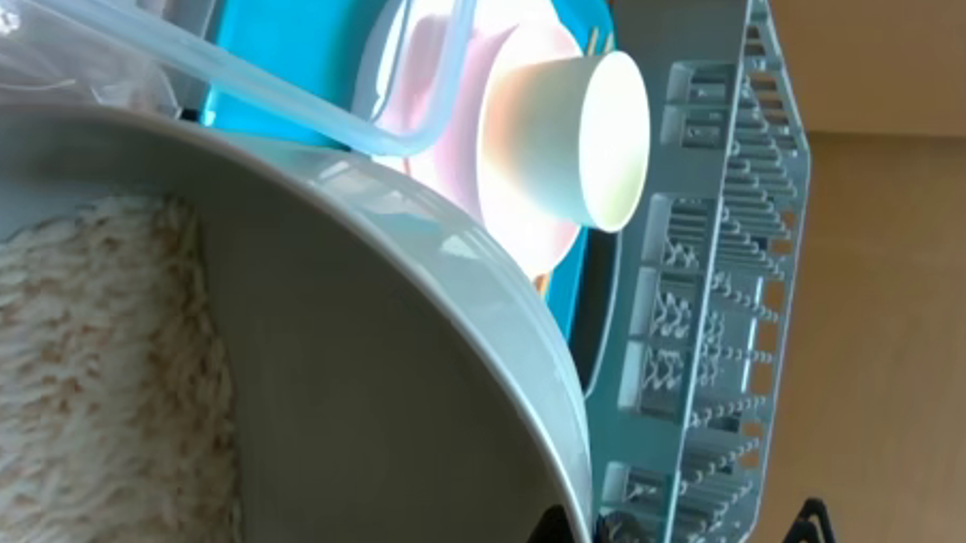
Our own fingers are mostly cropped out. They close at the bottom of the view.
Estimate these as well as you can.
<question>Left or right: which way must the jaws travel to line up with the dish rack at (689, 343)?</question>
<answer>right</answer>
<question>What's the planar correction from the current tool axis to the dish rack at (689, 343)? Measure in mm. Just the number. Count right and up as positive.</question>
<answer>[68, -167]</answer>
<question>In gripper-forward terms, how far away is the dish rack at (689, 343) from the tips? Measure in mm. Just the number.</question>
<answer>339</answer>
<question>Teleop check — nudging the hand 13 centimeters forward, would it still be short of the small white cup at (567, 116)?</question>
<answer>yes</answer>
